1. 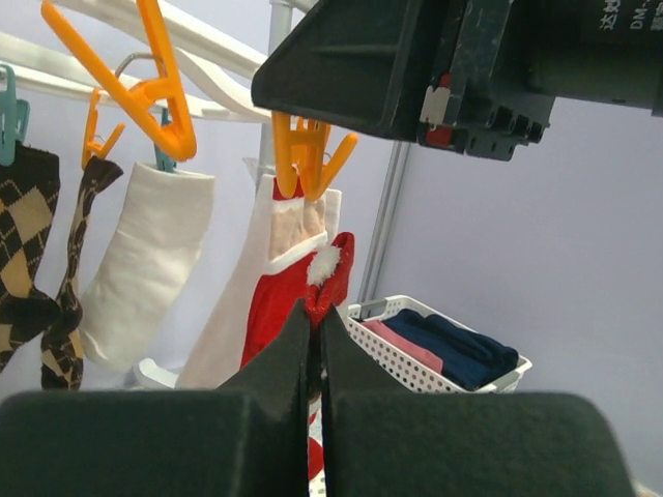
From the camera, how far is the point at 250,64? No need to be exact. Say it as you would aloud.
Twenty-four centimetres
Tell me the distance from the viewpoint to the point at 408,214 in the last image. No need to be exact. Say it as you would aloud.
Ninety-seven centimetres
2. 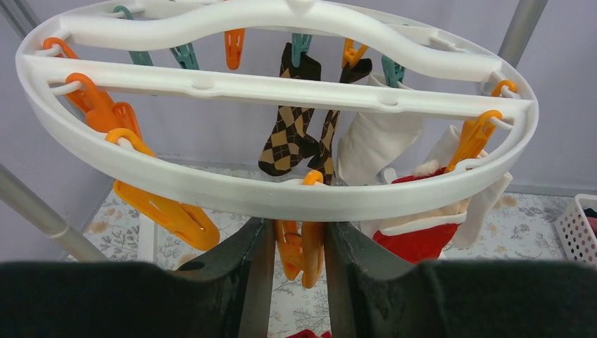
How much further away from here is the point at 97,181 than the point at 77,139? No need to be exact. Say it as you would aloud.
Fifty-nine centimetres
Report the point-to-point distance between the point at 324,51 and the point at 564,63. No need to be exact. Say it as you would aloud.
Thirty-eight centimetres
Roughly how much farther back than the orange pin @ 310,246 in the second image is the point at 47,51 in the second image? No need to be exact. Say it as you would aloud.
Four centimetres
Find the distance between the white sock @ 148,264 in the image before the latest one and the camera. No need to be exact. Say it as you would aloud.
Forty-five centimetres
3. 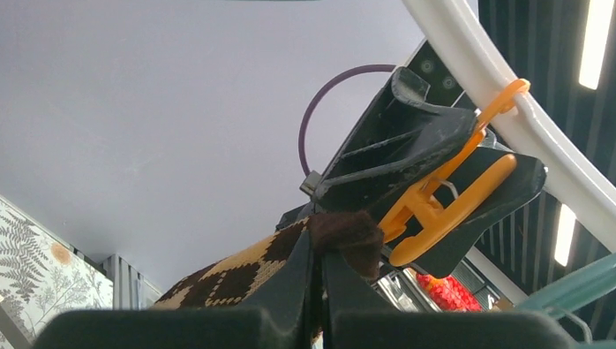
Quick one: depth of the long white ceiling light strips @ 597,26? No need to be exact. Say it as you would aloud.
One hundred eighty-eight centimetres
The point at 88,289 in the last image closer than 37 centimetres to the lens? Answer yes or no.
No
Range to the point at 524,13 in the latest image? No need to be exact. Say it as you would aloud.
Two hundred twenty-four centimetres
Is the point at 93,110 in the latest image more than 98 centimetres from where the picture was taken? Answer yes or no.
No
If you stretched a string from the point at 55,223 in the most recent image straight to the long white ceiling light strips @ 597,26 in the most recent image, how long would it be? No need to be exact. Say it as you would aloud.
Two hundred forty-one centimetres
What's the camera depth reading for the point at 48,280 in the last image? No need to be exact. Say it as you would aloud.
Fifty-nine centimetres
